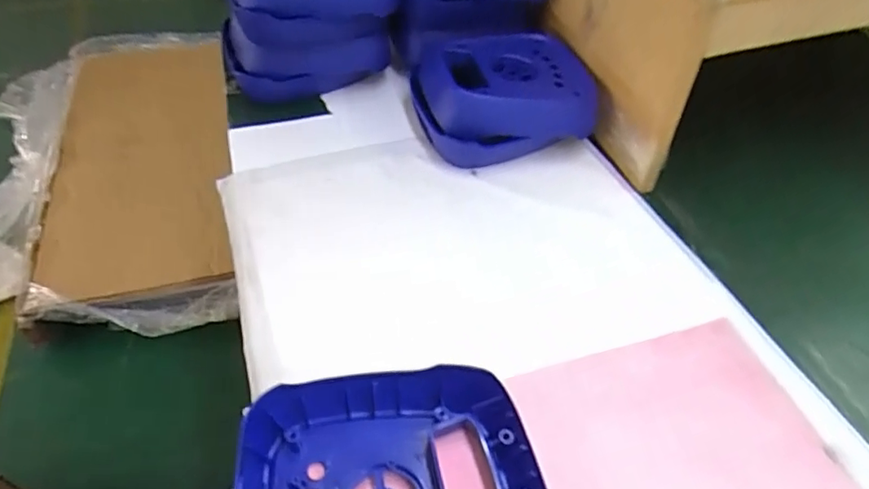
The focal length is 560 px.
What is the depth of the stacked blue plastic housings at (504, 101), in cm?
63.2
